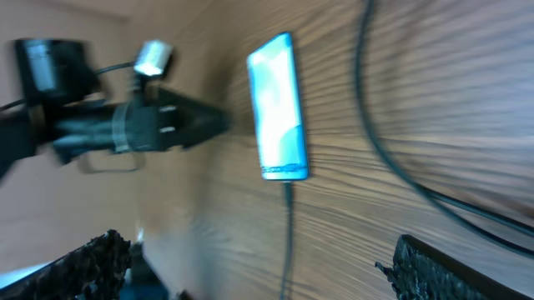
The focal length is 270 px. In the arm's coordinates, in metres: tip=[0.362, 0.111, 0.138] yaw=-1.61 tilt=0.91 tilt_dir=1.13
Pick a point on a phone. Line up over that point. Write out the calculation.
Phone: pixel (280, 133)
Where the gripper would land: (429, 183)
Gap right in the picture ≈ -0.151 m
Gap up in the picture ≈ 0.028 m
Picture right, in the arm's axes = (cos(yaw), sin(yaw)) = (cos(-1.61), sin(-1.61)) = (-0.039, -0.999)
Picture up, in the arm's axes = (-sin(yaw), cos(yaw)) = (0.999, -0.039)
Move = gap right · picture right + gap up · picture up = -0.151 · (-0.039, -0.999) + 0.028 · (0.999, -0.039) = (0.034, 0.150) m
Target = tip + move = (0.362, 0.111) + (0.034, 0.150) = (0.396, 0.261) m
Length of the move = √(0.034² + 0.150²) = 0.154 m
Lined up before moving (within 0.02 m)? 0.154 ≥ 0.02, so no
